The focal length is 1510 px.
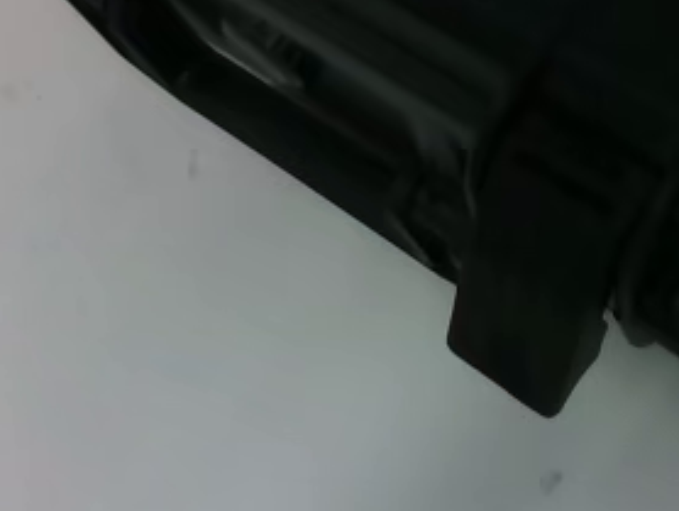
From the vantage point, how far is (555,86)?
23.3 cm

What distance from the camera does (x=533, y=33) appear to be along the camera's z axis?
23.6 cm

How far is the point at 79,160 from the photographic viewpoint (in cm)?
39.2

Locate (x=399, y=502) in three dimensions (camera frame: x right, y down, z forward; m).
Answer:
(0.013, 0.056, 0.343)

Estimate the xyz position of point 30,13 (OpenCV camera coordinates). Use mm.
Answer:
(-84, -66, 409)

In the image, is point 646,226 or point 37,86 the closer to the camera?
point 646,226

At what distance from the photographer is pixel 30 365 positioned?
0.379 m

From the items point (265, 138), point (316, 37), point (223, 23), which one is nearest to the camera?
point (316, 37)

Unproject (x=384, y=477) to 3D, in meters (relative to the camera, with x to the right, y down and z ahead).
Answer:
(0.010, 0.051, 0.345)

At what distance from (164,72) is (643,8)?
157 millimetres

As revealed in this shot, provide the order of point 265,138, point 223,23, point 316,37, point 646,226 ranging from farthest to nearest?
point 265,138 > point 223,23 > point 316,37 > point 646,226

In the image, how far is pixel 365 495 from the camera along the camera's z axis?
13.61 inches

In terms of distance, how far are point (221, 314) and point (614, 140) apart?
0.517 feet

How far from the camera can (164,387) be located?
1.204 feet

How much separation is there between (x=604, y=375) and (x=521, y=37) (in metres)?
0.122

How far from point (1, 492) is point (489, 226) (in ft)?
0.585

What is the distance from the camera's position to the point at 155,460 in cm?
36.2

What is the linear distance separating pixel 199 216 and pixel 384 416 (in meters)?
0.071

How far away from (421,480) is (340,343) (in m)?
0.038

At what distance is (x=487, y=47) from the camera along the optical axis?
0.784ft

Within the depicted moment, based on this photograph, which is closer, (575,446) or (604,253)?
(604,253)

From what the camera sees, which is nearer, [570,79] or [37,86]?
[570,79]

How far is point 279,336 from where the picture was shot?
1.190 ft
